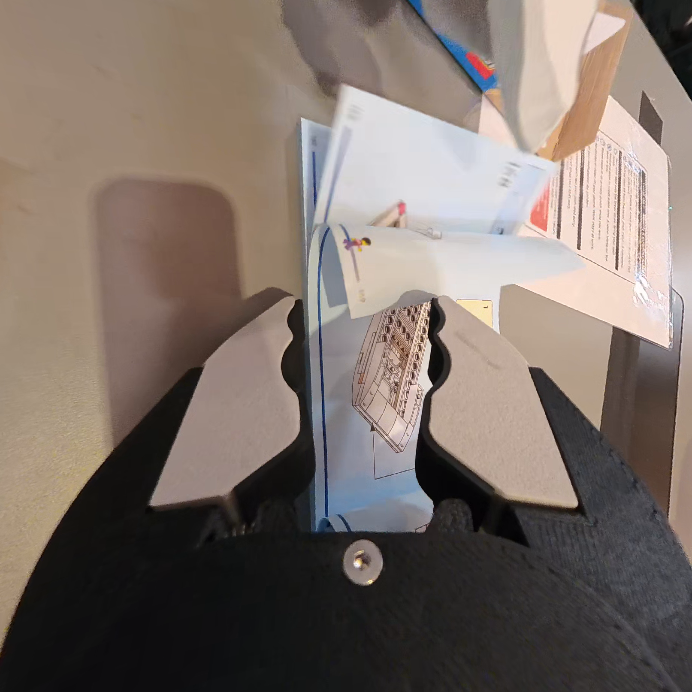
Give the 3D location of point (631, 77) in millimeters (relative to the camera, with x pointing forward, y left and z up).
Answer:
(315, -294, 275)

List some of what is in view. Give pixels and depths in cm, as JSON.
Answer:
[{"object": "open booklet", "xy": [358, 401], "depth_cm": 16.8}, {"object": "table", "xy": [91, 89], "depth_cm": 12.8}]

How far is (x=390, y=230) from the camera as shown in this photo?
0.143 metres

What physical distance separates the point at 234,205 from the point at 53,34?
0.079 metres

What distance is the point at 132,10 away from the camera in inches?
5.25

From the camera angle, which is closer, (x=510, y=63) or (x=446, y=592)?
(x=446, y=592)

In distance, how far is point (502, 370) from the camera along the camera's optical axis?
89 mm

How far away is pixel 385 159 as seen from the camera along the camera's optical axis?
15.2 centimetres

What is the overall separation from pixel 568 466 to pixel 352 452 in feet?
0.361

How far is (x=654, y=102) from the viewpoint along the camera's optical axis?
1.105ft

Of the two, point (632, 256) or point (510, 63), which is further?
point (632, 256)

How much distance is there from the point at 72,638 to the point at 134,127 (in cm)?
15.4

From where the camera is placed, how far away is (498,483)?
6.4cm

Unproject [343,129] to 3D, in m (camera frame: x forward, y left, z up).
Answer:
(0.141, 0.000, 0.092)

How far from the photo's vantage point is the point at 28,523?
0.121 meters

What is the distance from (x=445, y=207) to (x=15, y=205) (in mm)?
175

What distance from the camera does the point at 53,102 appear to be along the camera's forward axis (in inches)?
4.86
